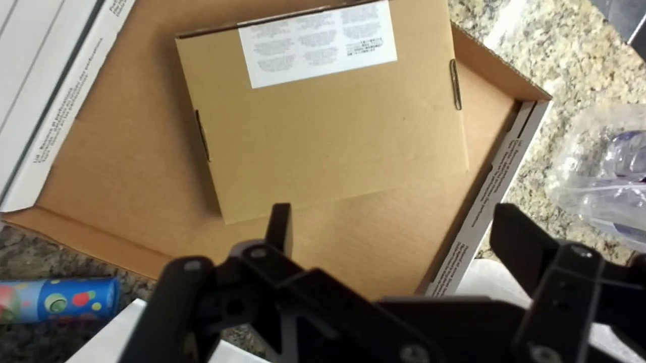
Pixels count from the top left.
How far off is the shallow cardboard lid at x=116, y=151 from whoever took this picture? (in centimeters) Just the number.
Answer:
32.4
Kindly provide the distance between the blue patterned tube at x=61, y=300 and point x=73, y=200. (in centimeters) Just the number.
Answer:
8.3
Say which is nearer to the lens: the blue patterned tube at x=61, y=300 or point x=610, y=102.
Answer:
blue patterned tube at x=61, y=300
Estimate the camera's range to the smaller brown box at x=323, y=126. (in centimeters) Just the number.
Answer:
32.4
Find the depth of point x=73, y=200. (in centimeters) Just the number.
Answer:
32.1
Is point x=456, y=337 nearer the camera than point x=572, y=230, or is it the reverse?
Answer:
point x=456, y=337
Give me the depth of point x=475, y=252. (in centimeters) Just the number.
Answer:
40.1
